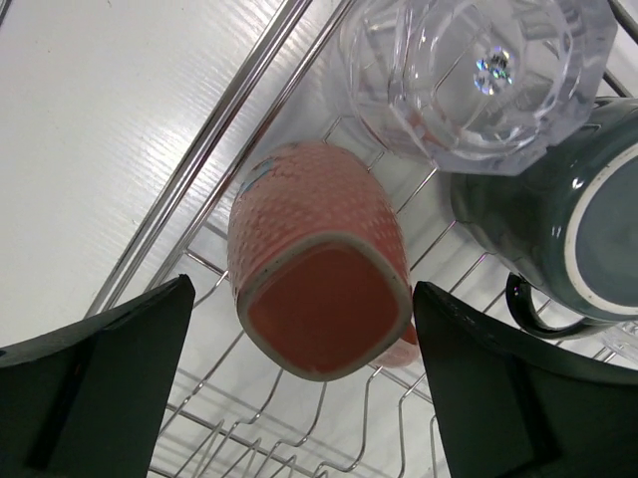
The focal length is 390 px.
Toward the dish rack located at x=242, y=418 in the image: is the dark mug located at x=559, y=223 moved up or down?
down

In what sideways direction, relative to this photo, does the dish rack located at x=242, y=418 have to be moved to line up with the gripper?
right

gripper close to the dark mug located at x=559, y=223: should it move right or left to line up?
right

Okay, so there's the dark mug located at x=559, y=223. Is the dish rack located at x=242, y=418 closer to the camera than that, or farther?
farther

